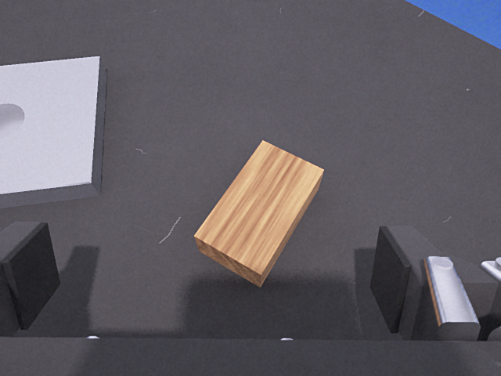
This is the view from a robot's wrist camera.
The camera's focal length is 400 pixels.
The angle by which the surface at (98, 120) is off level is 88°.
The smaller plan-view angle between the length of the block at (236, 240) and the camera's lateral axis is 59°.
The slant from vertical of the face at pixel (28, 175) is 90°.
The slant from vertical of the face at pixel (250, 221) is 90°.
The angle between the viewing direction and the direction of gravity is 30°.
